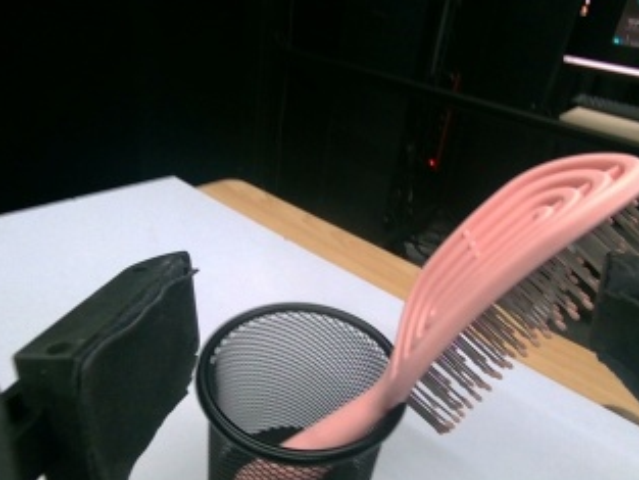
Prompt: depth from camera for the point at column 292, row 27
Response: 129 cm.

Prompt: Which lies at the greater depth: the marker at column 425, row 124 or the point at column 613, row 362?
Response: This photo doesn't show any marker.

